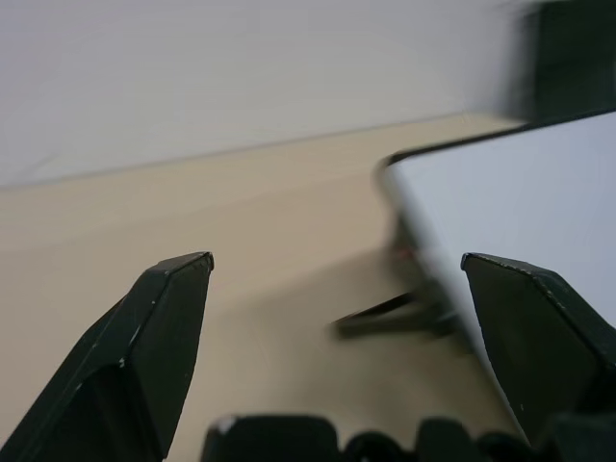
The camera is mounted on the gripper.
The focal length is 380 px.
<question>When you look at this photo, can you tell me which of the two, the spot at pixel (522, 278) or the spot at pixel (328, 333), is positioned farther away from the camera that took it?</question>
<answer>the spot at pixel (328, 333)</answer>
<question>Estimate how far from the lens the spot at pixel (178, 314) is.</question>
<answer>around 7.6 cm</answer>
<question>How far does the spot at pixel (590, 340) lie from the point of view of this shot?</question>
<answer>around 6.1 cm</answer>
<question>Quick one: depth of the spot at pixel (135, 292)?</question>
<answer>around 7.0 cm</answer>
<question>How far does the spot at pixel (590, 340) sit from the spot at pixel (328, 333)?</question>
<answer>around 19.3 cm</answer>
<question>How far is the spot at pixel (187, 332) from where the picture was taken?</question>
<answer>around 8.1 cm</answer>
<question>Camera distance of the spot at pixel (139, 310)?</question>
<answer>around 6.5 cm</answer>
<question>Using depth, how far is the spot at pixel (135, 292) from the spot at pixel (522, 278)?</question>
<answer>around 7.7 cm</answer>
